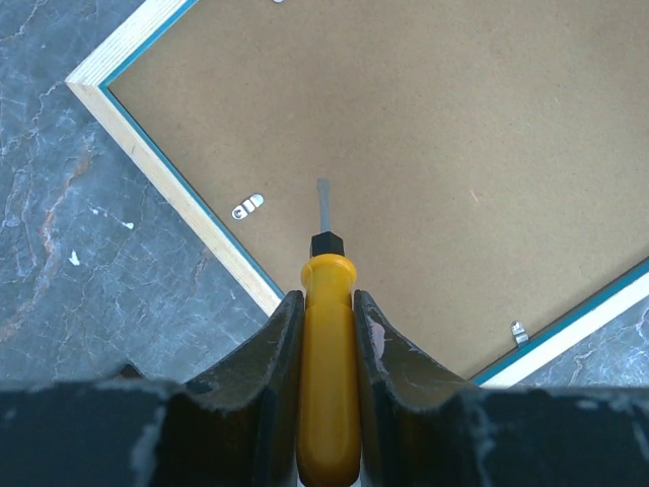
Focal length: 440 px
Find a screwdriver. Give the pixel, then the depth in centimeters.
(328, 294), 14 centimeters
